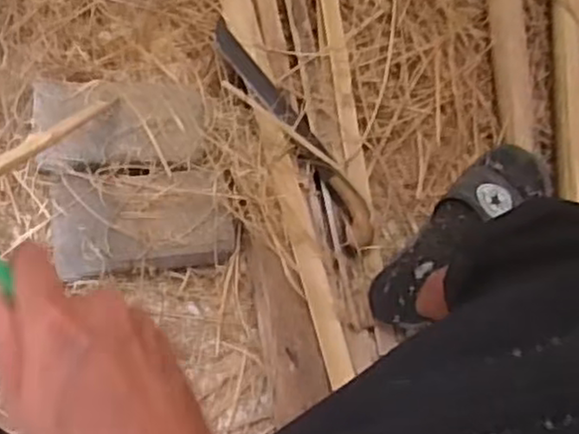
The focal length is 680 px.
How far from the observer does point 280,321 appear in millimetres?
776

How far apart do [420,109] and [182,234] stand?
0.369 m

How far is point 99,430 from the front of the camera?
0.255 meters

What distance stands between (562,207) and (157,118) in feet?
1.384

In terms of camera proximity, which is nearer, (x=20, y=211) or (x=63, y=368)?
(x=63, y=368)

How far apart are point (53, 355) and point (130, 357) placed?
1.22 inches

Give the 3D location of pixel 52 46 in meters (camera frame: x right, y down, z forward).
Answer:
(-0.305, -0.222, 0.842)

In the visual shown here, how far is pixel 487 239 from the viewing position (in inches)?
25.35

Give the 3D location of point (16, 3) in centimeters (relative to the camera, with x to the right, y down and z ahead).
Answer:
(-35.7, -28.2, 84.6)

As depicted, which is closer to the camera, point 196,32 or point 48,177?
point 48,177

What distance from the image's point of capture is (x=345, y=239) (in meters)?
0.840

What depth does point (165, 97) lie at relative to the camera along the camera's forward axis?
81.8 cm

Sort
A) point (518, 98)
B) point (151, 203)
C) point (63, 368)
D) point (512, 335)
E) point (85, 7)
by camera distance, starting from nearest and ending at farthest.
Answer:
point (63, 368) < point (512, 335) < point (151, 203) < point (85, 7) < point (518, 98)

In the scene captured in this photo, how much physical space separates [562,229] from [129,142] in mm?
457

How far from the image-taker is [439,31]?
97.6 cm

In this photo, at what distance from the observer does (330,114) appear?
2.925 feet

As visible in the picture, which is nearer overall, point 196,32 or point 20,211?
point 20,211

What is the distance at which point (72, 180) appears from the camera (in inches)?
29.65

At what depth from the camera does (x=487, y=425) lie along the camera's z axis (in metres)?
0.408

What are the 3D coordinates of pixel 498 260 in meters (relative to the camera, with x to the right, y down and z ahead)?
(0.171, 0.037, 0.635)

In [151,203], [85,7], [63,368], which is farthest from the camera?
[85,7]

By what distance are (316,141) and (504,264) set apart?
315 mm

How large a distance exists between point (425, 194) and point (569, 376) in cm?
52.9
